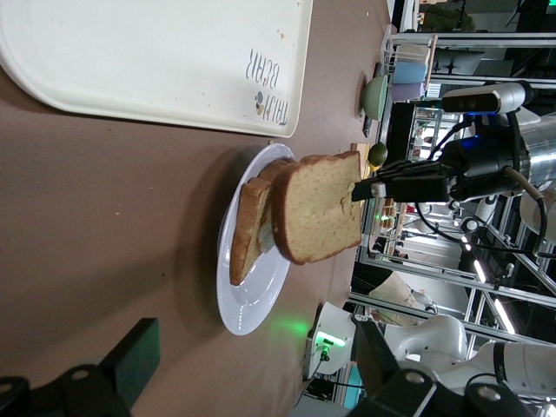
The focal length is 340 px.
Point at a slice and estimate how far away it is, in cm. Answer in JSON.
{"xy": [315, 215], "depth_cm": 35.4}
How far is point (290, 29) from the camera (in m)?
0.41
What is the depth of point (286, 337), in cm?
67.1
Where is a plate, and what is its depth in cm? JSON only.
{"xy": [246, 303], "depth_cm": 38.5}
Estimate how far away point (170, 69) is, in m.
0.24
